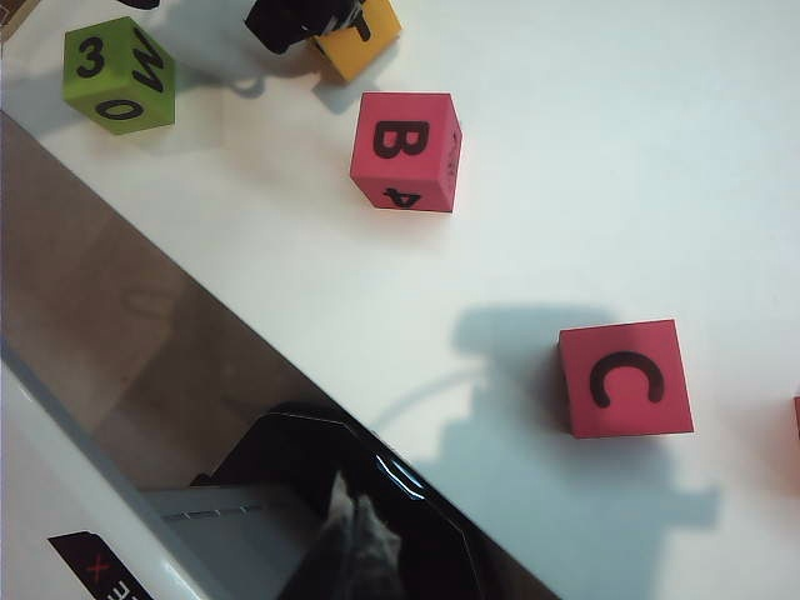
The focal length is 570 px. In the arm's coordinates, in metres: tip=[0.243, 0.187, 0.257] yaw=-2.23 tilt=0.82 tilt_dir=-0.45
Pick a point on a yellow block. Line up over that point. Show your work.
Yellow block: at (361, 45)
Where the gripper would land: (486, 465)
Error right in the image ≈ -0.071 m
Error up in the image ≈ 0.255 m
Image right, in the arm's axes = (cos(yaw), sin(yaw)) = (cos(-2.23), sin(-2.23)) = (-0.612, -0.790)
Image up, in the arm's axes = (-sin(yaw), cos(yaw)) = (0.790, -0.612)
Move = error right · image right + error up · image up = -0.071 · (-0.612, -0.790) + 0.255 · (0.790, -0.612) = (0.245, -0.100) m
New position = tip + move = (0.243, 0.187) + (0.245, -0.100) = (0.488, 0.087) m
Length of the move = √(0.245² + (-0.100)²) = 0.265 m
Already lined up (within 0.02 m)? 0.265 ≥ 0.02, so no
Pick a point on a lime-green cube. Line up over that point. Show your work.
Lime-green cube: at (119, 75)
Where the gripper would land: (486, 465)
Error right in the image ≈ -0.223 m
Error up in the image ≈ 0.235 m
Image right, in the arm's axes = (cos(yaw), sin(yaw)) = (cos(-2.23), sin(-2.23)) = (-0.612, -0.790)
Image up, in the arm's axes = (-sin(yaw), cos(yaw)) = (0.790, -0.612)
Move = error right · image right + error up · image up = -0.223 · (-0.612, -0.790) + 0.235 · (0.790, -0.612) = (0.322, 0.032) m
New position = tip + move = (0.243, 0.187) + (0.322, 0.032) = (0.565, 0.219) m
Length of the move = √(0.322² + 0.032²) = 0.324 m
Already lined up (within 0.02 m)? 0.324 ≥ 0.02, so no
